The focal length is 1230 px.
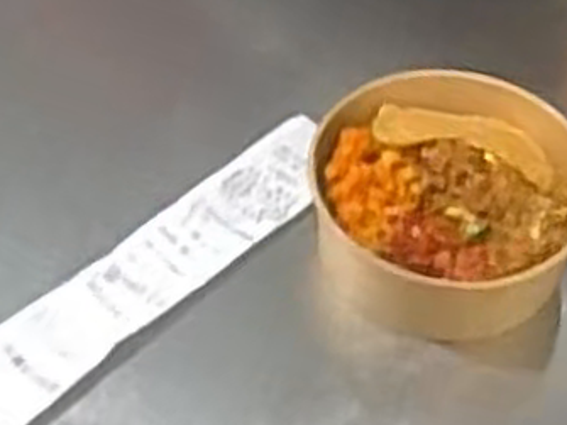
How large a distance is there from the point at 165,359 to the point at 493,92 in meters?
0.252

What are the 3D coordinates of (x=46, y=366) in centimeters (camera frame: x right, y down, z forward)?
(-12.1, 8.0, 66.0)

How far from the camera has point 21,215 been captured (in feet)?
2.476

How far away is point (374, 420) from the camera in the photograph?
2.113 ft

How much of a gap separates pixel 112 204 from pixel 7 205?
0.060 metres

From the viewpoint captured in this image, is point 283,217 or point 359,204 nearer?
point 359,204

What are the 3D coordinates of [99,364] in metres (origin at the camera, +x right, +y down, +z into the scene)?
(-0.095, 0.080, 0.664)

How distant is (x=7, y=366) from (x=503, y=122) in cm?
30.6

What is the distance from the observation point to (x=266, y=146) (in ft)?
2.533

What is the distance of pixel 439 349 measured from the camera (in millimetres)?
674

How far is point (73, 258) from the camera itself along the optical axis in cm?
73.5

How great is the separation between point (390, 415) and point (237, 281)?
11.6 cm

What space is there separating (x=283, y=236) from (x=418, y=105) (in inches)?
4.36

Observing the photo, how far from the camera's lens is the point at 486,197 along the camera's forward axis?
0.667 meters

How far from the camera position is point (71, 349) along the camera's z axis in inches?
26.25

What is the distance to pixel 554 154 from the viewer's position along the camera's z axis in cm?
70.3

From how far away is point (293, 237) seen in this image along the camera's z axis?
726mm

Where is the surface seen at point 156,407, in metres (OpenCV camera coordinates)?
(-0.064, 0.100, 0.651)

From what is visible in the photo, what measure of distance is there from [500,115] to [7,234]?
296mm
